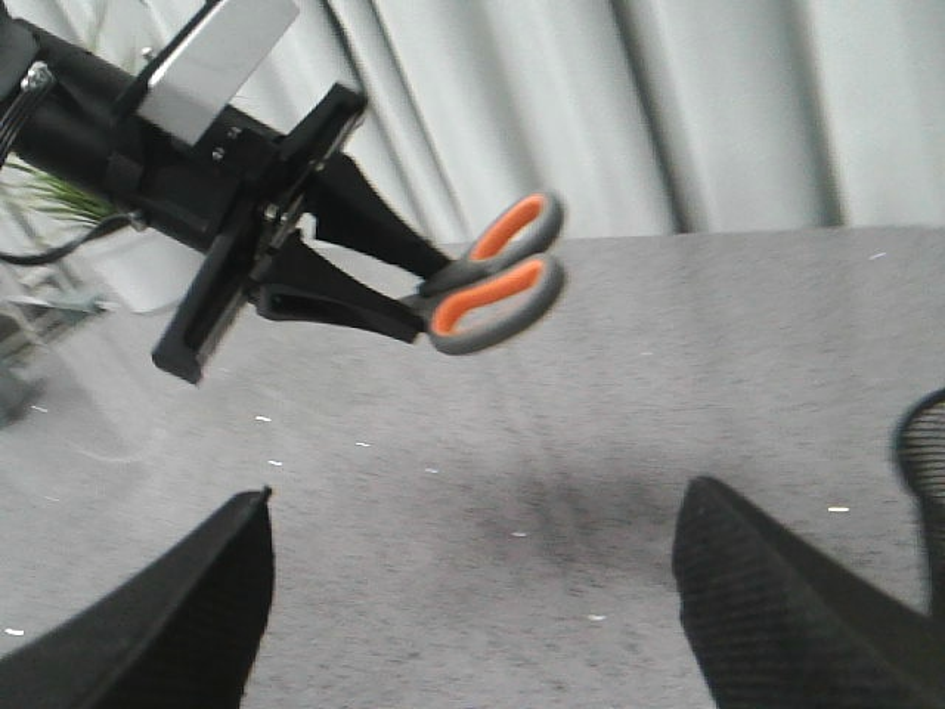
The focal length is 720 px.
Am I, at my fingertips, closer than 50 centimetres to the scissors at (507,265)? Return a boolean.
true
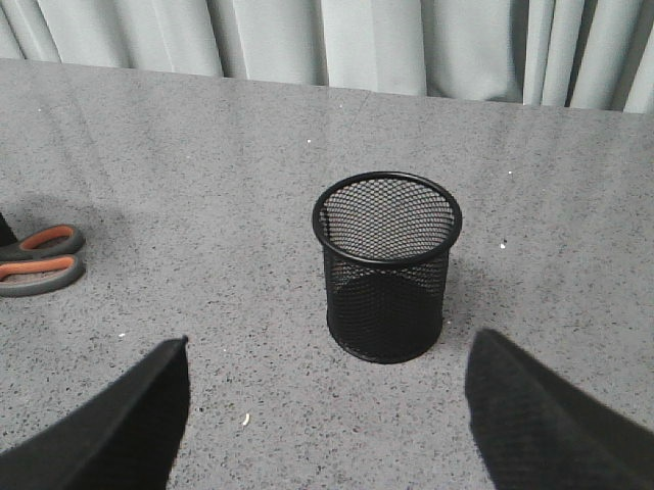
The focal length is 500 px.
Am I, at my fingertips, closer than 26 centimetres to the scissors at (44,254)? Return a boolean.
false
